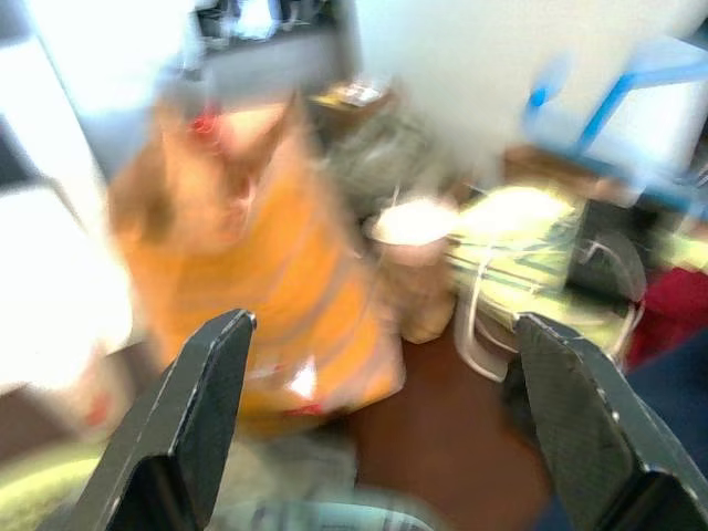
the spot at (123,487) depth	0.06 meters
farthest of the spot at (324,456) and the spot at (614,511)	the spot at (324,456)
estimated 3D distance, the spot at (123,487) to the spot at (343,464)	0.39 meters
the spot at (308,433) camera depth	0.45 meters
